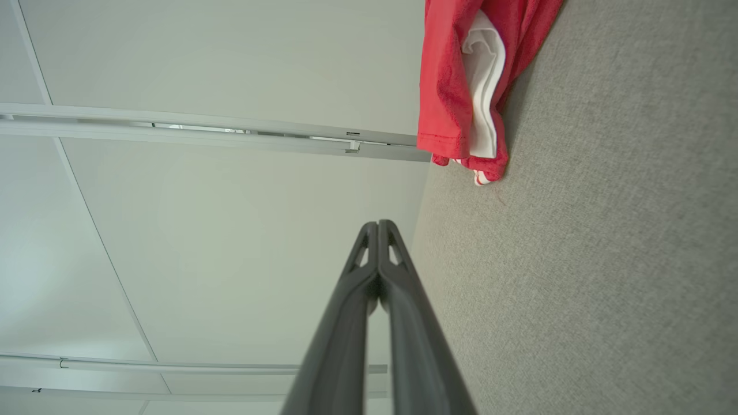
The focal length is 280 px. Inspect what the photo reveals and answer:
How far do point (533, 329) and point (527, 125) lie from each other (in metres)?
0.13

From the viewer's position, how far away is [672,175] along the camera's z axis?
0.357ft

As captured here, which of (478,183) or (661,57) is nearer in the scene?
(661,57)

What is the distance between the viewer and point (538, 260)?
17.4 centimetres

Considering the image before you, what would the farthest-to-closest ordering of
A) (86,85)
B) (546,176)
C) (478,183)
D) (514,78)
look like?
(86,85)
(478,183)
(514,78)
(546,176)

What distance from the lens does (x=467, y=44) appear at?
205 millimetres

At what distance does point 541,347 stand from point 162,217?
0.88m

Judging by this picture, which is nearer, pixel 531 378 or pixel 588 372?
pixel 588 372

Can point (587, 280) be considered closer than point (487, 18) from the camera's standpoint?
Yes

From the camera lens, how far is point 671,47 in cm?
10.7

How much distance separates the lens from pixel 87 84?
0.58 metres

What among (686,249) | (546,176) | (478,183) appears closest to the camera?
(686,249)

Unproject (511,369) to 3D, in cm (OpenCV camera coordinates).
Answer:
(9.9, 11.5, 19.6)

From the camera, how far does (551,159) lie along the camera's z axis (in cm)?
16.6

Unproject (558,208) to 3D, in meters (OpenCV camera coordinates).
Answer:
(0.108, 0.002, 0.161)

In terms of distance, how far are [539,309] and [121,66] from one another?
32.44 inches

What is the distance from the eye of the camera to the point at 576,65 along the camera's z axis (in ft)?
0.49

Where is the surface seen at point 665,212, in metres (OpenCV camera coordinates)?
(0.120, 0.003, 0.111)

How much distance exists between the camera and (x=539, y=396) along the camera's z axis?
172 mm

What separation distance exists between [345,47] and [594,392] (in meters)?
0.66

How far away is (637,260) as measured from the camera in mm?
121

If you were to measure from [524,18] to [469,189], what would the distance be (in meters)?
0.13

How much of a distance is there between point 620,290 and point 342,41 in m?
0.64
